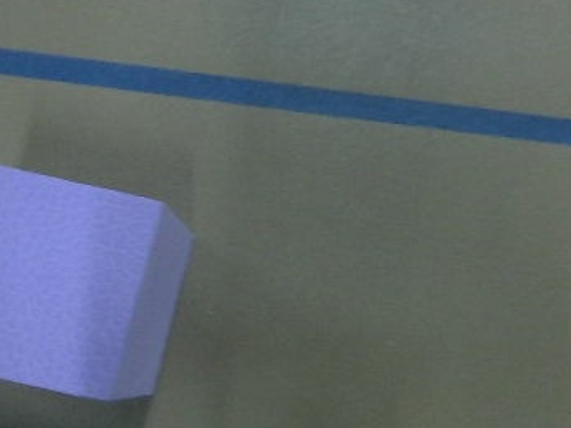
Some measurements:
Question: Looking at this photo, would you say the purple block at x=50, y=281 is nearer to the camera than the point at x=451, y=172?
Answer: Yes.

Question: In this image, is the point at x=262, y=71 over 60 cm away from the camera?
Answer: No.

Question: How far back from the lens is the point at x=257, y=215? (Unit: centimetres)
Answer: 28.6

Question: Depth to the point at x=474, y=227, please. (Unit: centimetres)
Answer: 28.2

